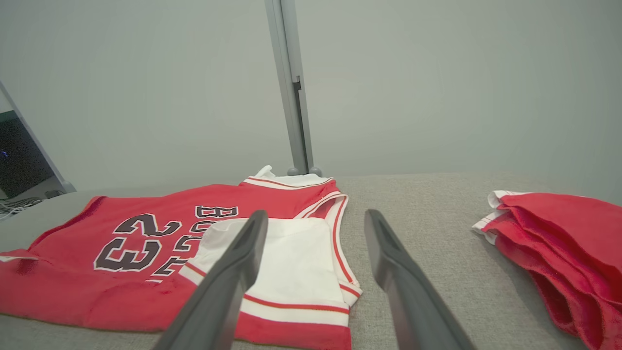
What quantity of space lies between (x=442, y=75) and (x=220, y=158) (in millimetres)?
681

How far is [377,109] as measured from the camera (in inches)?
25.00

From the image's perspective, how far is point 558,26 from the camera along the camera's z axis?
0.478m

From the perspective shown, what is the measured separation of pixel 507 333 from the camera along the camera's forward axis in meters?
0.166

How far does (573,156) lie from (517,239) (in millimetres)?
682

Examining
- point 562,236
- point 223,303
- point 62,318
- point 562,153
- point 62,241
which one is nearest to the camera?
point 223,303

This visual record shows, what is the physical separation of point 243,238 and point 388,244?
0.053 m

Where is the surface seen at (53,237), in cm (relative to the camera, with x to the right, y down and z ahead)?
(-31.8, 5.6, 28.4)

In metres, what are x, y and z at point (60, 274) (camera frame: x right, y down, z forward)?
(-0.264, 0.087, 0.242)

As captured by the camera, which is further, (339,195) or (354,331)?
(339,195)

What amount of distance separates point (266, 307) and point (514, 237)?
0.717 ft

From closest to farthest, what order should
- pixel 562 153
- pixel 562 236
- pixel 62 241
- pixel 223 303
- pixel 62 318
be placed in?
1. pixel 223 303
2. pixel 562 236
3. pixel 62 318
4. pixel 62 241
5. pixel 562 153

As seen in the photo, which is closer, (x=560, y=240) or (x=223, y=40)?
(x=560, y=240)

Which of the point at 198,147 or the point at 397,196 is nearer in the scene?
the point at 397,196

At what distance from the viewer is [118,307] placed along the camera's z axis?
20.0 centimetres

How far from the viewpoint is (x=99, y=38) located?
0.653 meters

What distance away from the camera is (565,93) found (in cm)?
53.8

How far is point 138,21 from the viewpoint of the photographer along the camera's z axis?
61.9 cm

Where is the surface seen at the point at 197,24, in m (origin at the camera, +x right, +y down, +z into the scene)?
(-0.289, -0.437, 0.604)

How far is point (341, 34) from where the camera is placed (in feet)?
1.851

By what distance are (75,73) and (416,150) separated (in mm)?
1070

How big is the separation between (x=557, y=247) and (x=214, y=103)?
0.775 m

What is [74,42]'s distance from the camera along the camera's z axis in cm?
66.6
